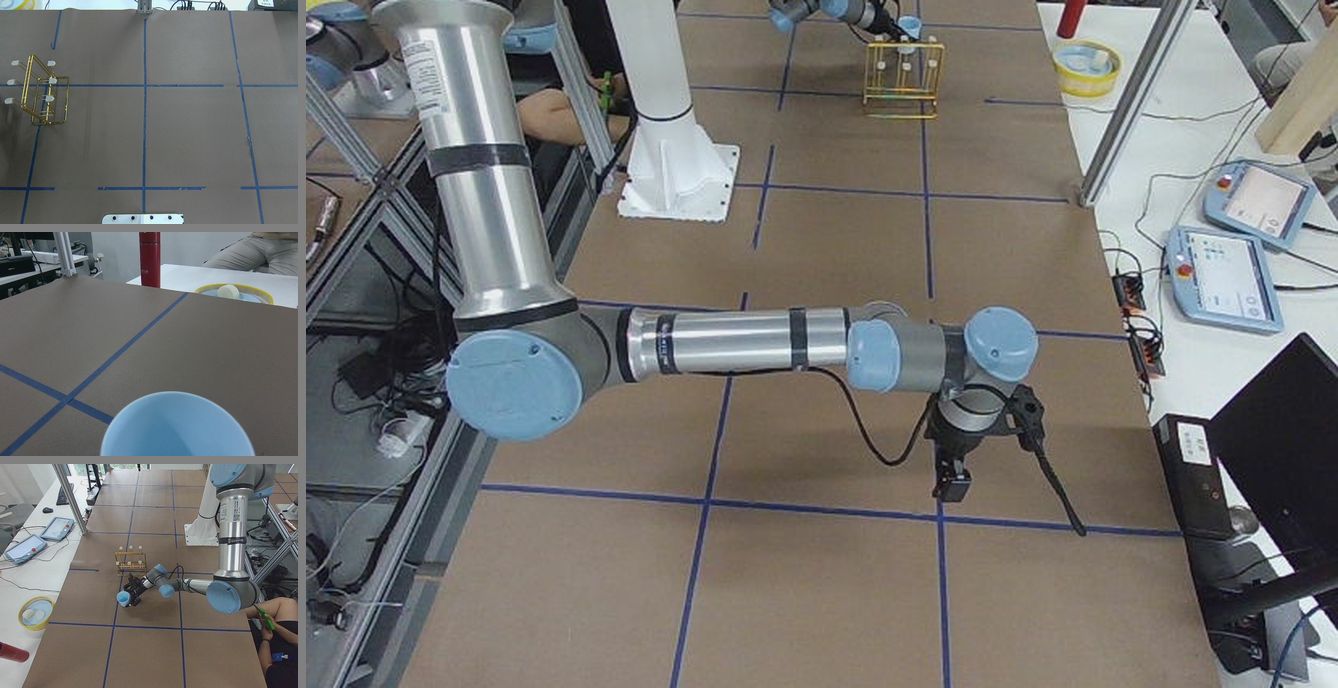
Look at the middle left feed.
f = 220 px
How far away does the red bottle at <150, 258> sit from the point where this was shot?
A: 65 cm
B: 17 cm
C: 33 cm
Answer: A
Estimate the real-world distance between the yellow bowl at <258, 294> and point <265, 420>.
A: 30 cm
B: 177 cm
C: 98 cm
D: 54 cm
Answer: D
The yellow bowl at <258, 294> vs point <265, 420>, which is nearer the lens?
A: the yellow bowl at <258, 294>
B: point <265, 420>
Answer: B
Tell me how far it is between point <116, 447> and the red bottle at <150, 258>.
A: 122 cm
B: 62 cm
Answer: B
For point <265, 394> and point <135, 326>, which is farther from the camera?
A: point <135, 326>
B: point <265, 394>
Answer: A
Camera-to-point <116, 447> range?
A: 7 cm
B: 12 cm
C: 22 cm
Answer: B
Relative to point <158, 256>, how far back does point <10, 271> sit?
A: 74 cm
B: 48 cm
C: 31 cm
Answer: B
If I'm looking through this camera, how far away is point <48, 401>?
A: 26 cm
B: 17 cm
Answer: A
